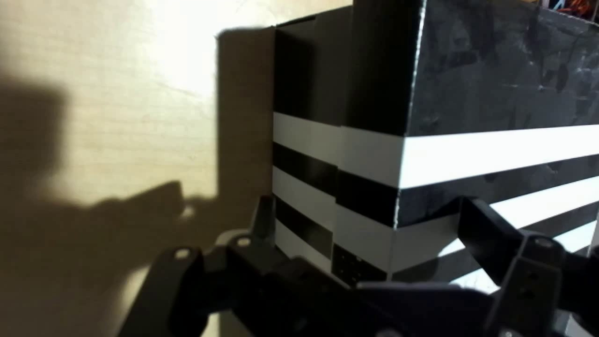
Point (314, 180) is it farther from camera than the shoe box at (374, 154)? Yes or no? Yes
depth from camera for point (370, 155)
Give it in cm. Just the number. 14.4
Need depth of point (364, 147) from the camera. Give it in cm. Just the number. 14.7
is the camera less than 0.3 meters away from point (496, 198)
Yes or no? Yes
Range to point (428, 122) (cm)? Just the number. 13.3
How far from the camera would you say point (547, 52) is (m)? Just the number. 0.166
